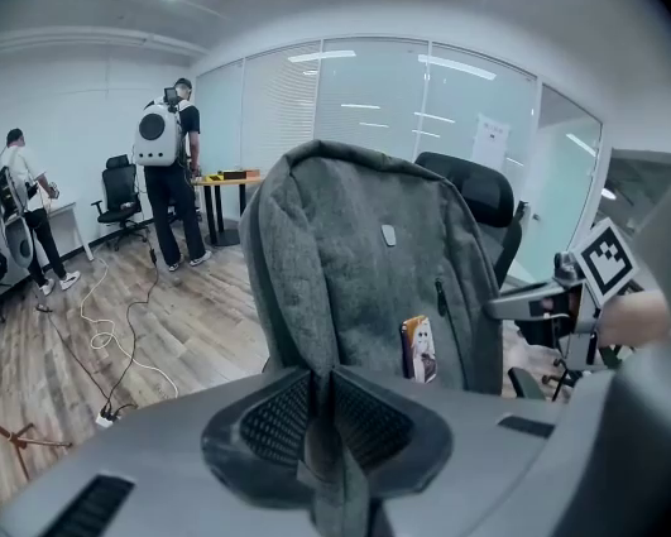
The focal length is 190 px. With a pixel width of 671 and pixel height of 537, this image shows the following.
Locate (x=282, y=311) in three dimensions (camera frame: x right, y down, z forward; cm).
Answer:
(-3.1, 2.5, 10.6)

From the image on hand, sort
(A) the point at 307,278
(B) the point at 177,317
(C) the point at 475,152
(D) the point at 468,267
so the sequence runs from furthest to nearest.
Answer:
(C) the point at 475,152, (B) the point at 177,317, (D) the point at 468,267, (A) the point at 307,278

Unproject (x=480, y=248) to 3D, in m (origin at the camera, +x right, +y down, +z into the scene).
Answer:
(0.192, -0.027, 0.221)

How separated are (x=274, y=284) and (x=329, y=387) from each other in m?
0.068

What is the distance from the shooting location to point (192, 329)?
96.6cm

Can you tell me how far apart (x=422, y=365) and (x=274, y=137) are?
2541 mm

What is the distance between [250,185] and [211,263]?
125.5 cm

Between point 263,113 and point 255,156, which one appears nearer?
point 263,113

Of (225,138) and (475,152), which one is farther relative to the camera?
(225,138)

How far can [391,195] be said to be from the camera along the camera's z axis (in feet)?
0.589

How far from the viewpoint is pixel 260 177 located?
2.186m

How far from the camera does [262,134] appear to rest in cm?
194.8

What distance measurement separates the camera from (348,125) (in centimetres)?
165.6

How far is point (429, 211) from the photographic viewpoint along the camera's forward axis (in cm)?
20.8

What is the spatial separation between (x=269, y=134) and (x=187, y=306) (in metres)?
2.075

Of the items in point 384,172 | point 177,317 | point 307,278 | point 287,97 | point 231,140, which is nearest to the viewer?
point 307,278

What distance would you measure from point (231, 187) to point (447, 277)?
2926 mm

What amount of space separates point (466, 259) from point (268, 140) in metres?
2.518

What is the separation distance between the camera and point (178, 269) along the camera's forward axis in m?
1.431

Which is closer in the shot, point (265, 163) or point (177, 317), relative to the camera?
point (177, 317)

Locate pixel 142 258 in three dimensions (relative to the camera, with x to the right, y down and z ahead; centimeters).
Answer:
(-204.8, -11.6, 145.7)

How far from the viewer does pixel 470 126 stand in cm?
130.1

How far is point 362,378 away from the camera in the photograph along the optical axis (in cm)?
8.8
